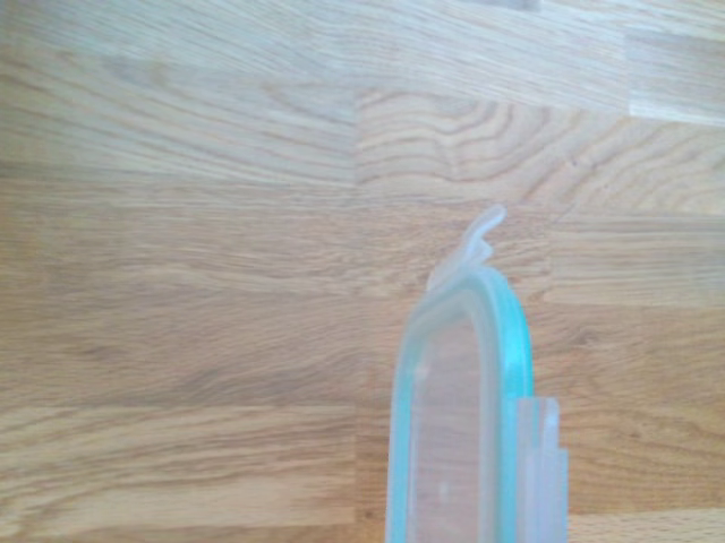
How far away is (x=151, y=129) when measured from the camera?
299mm

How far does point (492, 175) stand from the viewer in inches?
13.34

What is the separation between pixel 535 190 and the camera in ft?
1.128

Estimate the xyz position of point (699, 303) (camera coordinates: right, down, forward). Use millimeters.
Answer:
(171, 14, 359)

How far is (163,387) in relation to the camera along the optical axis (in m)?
0.287

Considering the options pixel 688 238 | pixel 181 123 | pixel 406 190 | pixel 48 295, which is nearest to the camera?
pixel 48 295

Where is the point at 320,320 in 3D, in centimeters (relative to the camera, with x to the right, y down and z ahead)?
(-2.4, 2.0, 30.7)

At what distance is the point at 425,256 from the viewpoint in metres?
0.324

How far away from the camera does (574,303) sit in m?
0.340

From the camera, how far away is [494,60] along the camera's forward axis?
348 millimetres

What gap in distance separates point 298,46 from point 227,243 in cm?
10.1

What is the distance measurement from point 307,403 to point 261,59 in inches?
6.27

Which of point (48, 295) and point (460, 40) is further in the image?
point (460, 40)

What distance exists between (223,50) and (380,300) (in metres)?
0.135

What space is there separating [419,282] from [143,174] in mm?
133

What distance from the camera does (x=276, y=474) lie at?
0.294 meters

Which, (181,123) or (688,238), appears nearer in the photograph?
(181,123)

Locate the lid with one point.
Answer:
(453, 441)
